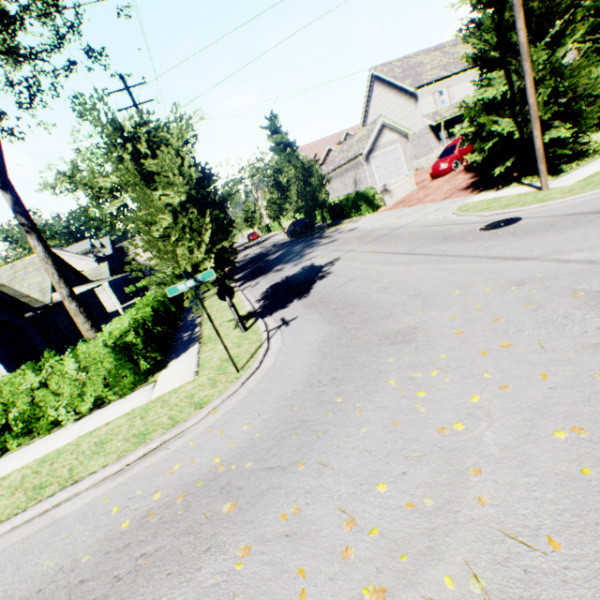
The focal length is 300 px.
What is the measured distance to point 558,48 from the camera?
11102mm

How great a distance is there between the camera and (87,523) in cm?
428

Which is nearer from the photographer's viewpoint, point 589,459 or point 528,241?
point 589,459

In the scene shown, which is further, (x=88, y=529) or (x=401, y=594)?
(x=88, y=529)

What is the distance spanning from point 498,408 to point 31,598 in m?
5.81

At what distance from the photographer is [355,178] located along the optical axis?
100 feet

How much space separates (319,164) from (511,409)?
57.4 metres

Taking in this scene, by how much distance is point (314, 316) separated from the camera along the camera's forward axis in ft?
27.0

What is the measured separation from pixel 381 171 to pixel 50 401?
2941cm

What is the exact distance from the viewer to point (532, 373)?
361 centimetres

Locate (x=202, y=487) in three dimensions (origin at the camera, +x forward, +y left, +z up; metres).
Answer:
(4.02, 1.31, -2.51)

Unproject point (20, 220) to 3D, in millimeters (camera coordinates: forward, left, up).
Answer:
(11945, 11143, 3154)

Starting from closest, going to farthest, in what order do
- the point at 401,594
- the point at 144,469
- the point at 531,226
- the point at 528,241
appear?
the point at 401,594 < the point at 144,469 < the point at 528,241 < the point at 531,226

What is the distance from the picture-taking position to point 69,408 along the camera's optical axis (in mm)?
7660

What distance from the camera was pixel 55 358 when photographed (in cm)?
747

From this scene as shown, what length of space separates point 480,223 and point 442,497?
9.94 metres

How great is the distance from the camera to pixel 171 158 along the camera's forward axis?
663 cm

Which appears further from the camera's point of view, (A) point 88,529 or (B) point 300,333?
(B) point 300,333

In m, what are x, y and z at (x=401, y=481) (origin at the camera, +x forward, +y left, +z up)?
(3.02, -1.02, -1.82)

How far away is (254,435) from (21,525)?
414cm

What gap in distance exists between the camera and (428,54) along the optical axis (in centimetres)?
3206

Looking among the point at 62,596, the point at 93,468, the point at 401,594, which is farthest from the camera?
the point at 93,468

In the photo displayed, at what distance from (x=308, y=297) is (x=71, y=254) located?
2194 inches
